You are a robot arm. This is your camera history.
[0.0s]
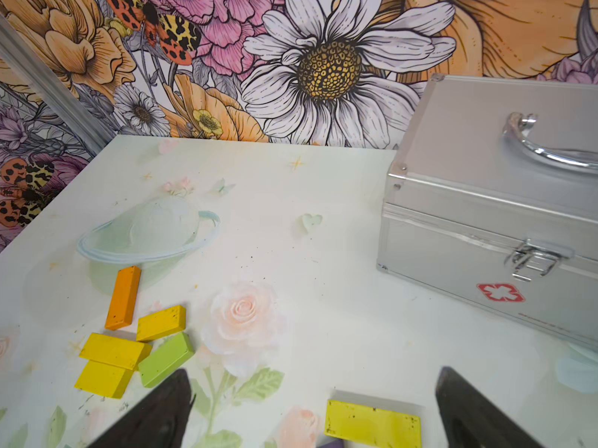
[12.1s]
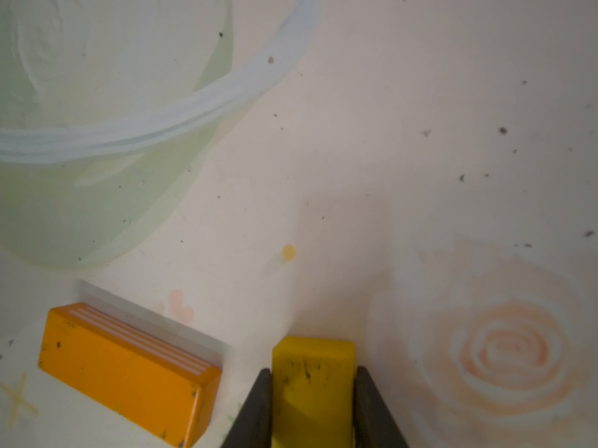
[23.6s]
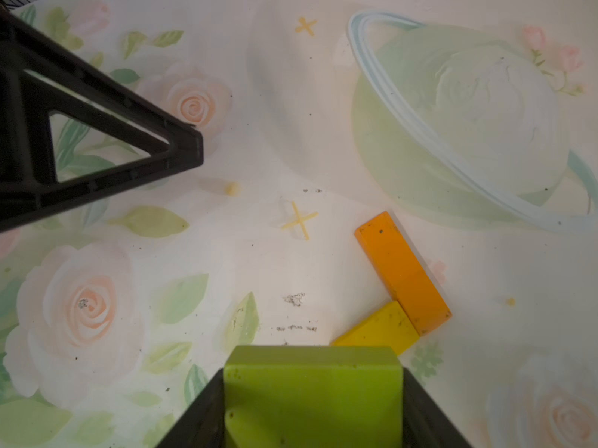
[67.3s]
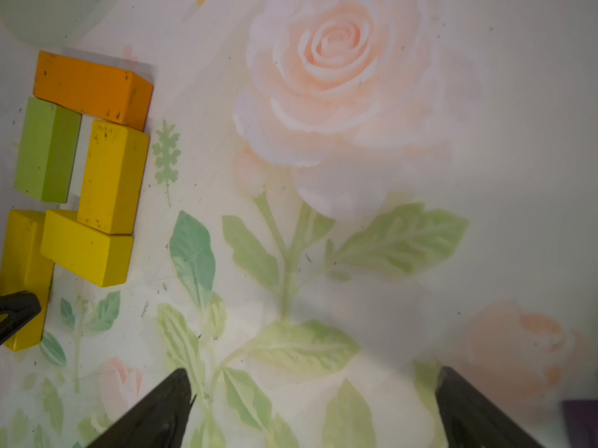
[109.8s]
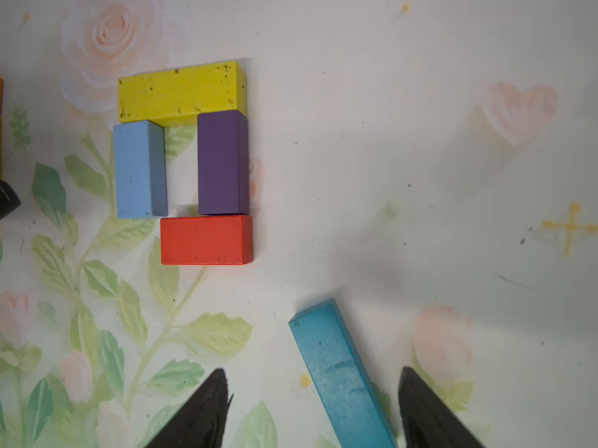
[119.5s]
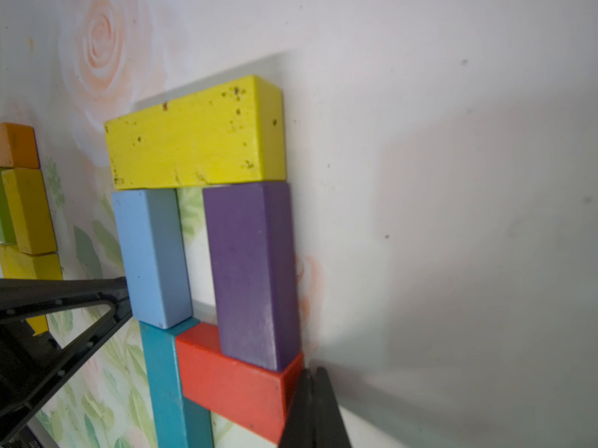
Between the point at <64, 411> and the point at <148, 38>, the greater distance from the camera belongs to the point at <64, 411>.
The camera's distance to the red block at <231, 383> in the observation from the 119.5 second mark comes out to 4 inches.
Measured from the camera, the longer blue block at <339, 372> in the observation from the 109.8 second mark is 6 inches away.
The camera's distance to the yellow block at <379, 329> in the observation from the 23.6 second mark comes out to 7 inches.
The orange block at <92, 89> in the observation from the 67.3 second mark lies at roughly 6 inches from the camera.
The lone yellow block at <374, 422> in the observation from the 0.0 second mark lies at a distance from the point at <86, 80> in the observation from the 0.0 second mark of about 32 inches.
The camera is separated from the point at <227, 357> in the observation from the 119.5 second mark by 4 inches.
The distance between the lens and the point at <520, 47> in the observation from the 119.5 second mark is 2 inches.
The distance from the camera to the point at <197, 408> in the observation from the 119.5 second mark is 5 inches.
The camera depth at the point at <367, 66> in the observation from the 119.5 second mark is 3 inches.
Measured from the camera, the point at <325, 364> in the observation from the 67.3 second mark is 5 inches away.
